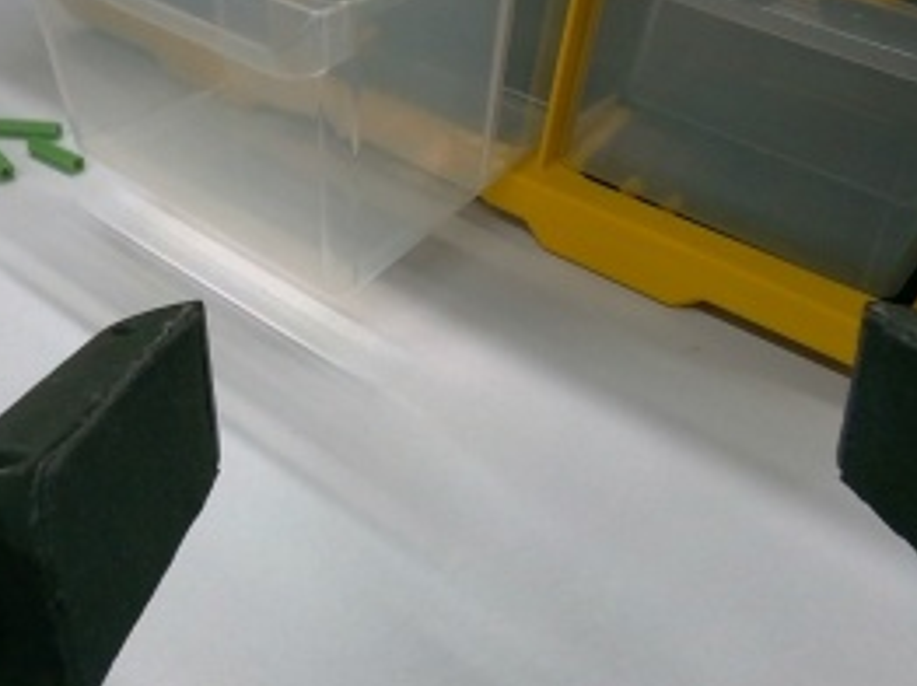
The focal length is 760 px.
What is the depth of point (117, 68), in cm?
20.0
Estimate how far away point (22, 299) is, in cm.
21.8
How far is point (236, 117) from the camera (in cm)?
18.1
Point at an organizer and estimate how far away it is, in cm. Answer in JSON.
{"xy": [285, 19], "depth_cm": 14.4}
